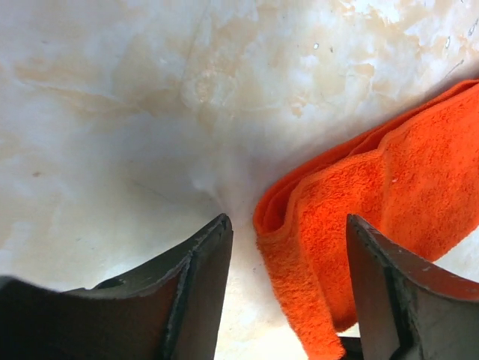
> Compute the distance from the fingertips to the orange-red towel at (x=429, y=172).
Roughly 12.0 cm
